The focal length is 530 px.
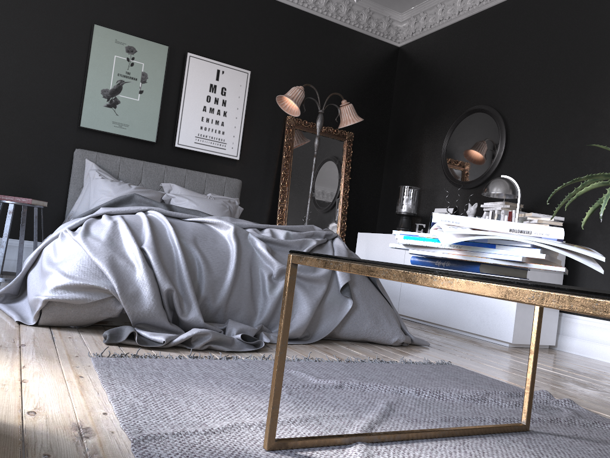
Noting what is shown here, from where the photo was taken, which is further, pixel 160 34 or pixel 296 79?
pixel 296 79

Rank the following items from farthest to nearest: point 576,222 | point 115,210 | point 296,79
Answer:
point 296,79, point 576,222, point 115,210

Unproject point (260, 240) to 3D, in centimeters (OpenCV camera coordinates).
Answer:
(-29, 1, 341)

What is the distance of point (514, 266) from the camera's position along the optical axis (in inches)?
42.9

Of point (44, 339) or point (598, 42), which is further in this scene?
point (598, 42)

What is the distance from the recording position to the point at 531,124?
5201mm

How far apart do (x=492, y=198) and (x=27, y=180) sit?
4.68 metres

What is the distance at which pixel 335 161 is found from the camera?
678cm

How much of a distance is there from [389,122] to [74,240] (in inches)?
204

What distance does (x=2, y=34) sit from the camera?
502cm

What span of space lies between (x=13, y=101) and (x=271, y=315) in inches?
143

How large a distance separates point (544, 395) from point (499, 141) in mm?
3497

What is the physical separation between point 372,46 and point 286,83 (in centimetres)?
143

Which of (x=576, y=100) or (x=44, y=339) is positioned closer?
(x=44, y=339)

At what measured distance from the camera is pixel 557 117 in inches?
195

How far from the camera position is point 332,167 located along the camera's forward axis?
6749mm

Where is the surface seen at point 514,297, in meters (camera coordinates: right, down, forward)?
(0.32, 0.09, 0.81)

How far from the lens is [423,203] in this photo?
253 inches

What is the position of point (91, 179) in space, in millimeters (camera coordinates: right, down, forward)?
(-2072, -579, 5126)

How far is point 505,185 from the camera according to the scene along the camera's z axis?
15.1ft

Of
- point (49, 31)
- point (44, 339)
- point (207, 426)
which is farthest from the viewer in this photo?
point (49, 31)

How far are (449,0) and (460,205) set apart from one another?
8.39ft

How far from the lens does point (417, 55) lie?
22.6 ft
